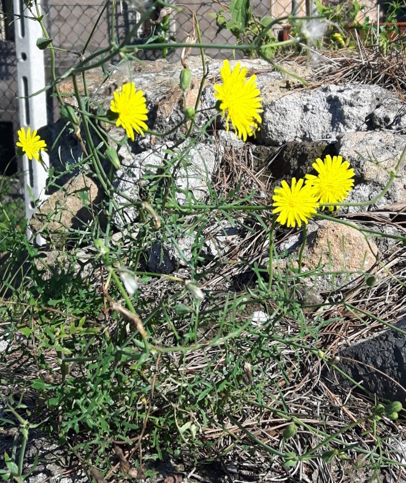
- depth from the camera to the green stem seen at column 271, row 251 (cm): 60.8
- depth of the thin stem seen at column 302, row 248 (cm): 63.9
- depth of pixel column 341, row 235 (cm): 87.9
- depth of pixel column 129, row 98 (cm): 58.2
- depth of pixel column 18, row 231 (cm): 71.2
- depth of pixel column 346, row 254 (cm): 86.5
